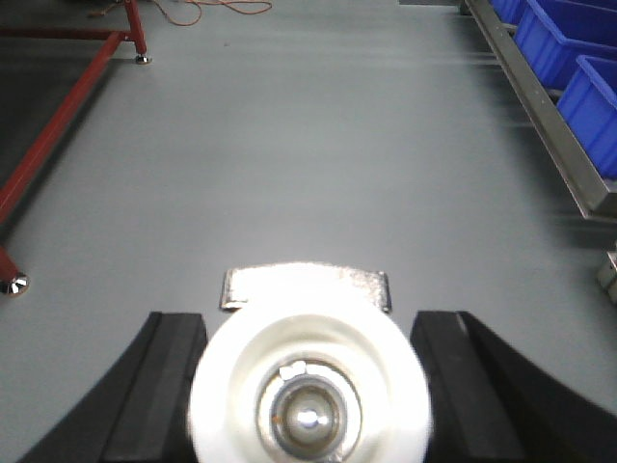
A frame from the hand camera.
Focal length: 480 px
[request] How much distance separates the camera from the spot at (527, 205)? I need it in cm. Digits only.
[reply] 164.5
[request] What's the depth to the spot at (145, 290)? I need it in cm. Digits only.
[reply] 138.9
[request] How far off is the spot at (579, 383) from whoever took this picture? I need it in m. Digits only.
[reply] 1.233
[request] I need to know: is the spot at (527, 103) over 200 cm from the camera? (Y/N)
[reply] N
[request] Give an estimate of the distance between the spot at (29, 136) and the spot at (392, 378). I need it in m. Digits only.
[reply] 2.063
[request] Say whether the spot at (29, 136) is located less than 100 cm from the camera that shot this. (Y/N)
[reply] N
